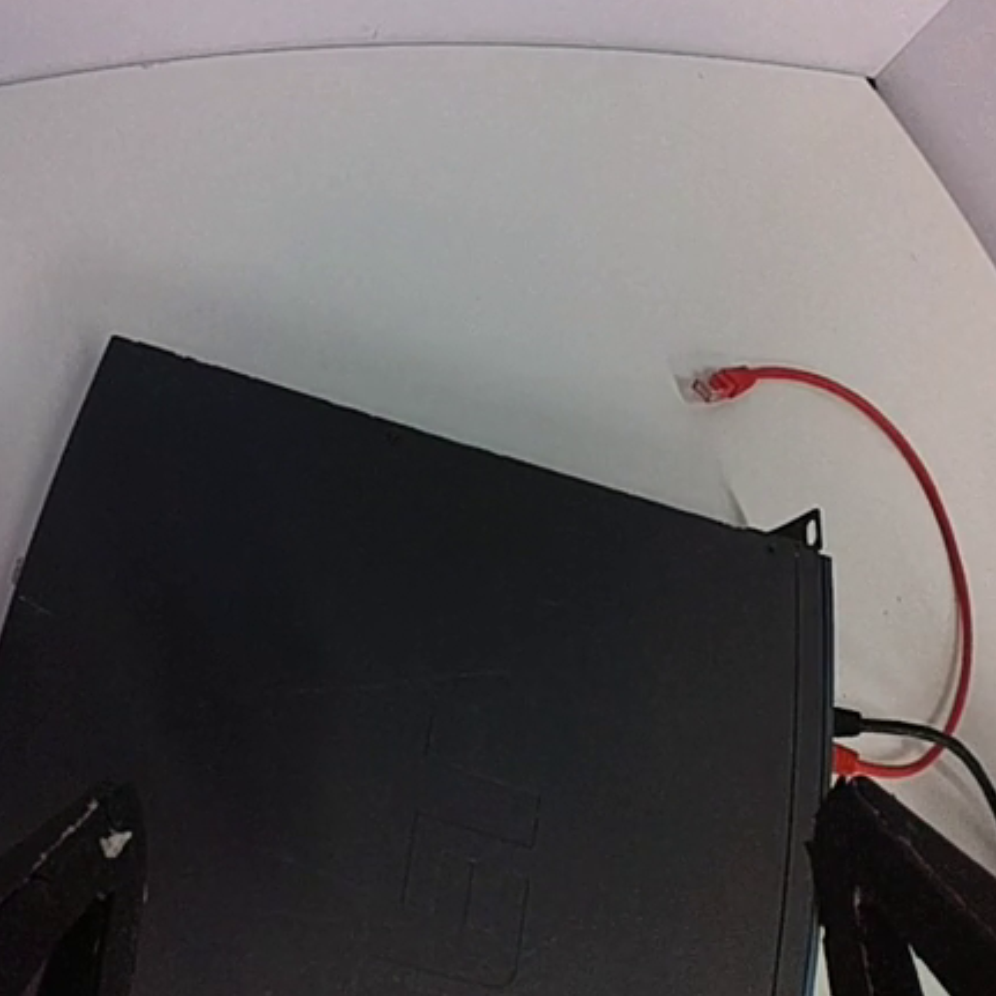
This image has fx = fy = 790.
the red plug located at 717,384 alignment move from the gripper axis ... 11.4 centimeters right and 5.0 centimeters down
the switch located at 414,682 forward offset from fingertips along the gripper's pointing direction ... 11.3 centimeters
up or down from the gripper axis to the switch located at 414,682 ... down
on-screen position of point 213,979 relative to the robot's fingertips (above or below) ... below
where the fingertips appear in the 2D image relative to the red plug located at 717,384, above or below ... below
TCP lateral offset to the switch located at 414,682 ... 2.0 centimeters left
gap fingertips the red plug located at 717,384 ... 31.3 centimeters
